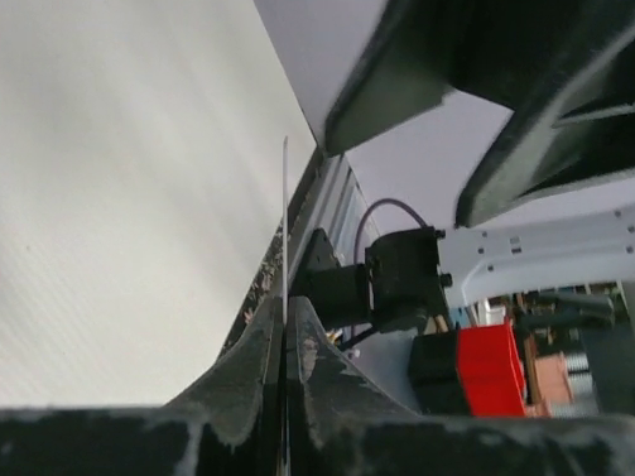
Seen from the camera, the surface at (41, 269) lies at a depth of 28.4 cm.
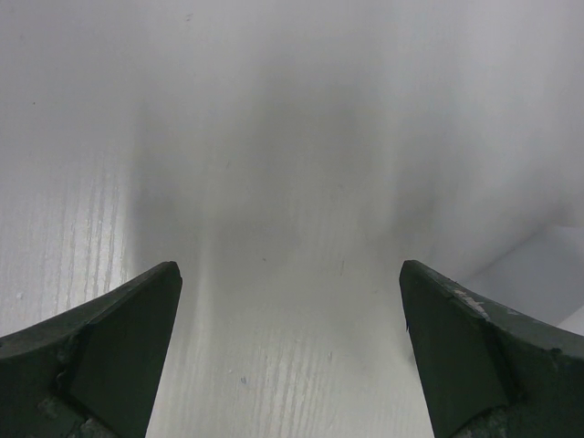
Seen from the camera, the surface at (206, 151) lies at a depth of 17.5 cm.
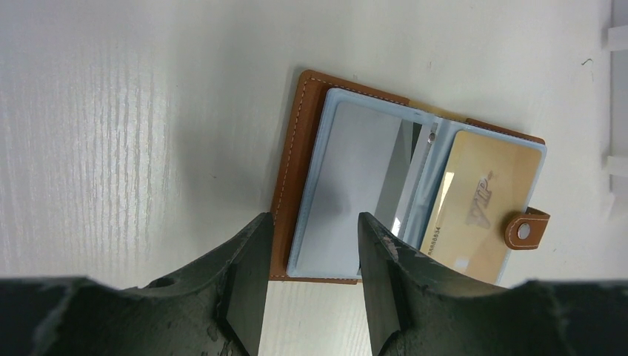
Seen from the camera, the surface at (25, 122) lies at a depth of 11.7 cm.
